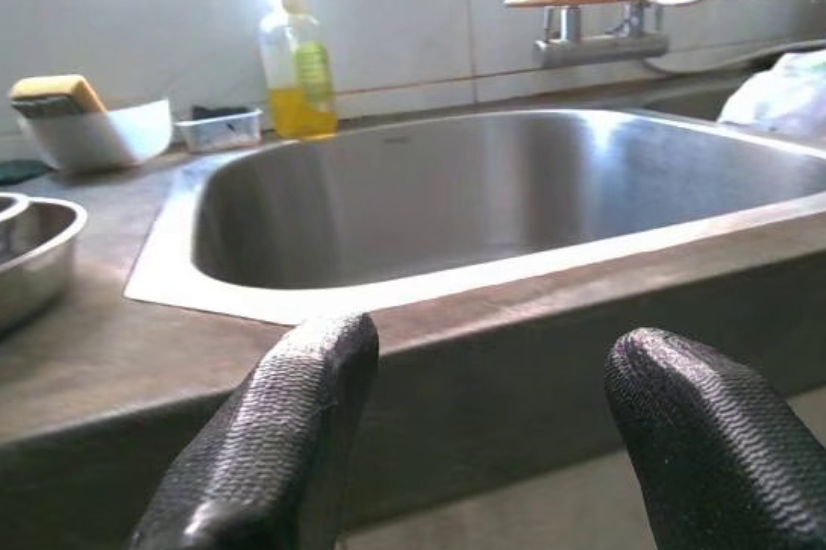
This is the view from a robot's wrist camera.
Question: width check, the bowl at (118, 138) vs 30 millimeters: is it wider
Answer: Yep.

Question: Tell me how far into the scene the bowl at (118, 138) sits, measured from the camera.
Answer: The bowl at (118, 138) sits about 56.4 centimeters away.

